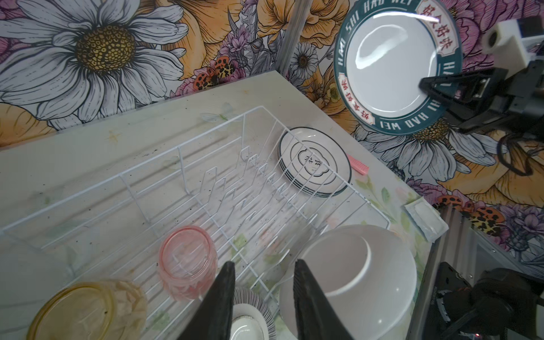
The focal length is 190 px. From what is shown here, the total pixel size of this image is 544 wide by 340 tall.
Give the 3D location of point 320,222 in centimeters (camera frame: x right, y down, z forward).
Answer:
(12.2, 12.2, 42.7)

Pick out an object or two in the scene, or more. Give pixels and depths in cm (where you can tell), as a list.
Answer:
- white wire dish rack (180,159)
- amber tumbler (88,312): 17.9 cm
- pink tumbler (187,268): 21.8 cm

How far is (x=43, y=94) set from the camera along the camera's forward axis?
0.35 meters

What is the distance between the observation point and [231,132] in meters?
0.51

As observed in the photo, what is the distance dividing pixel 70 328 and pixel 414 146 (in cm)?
78.0

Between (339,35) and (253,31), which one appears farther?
(253,31)

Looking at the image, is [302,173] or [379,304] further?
[302,173]

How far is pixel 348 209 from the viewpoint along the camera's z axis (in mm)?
468

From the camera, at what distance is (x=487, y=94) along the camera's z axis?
251 millimetres

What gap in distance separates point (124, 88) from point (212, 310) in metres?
0.53

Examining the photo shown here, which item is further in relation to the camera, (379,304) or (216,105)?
(216,105)

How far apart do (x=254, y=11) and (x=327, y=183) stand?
0.49 meters

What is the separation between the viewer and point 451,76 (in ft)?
0.91

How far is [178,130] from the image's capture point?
1.525 ft

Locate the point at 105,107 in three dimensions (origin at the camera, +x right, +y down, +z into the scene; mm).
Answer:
(-365, -120, 438)

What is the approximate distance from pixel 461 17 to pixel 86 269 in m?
0.84

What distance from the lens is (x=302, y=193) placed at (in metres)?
0.46

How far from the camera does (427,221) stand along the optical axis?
511 millimetres
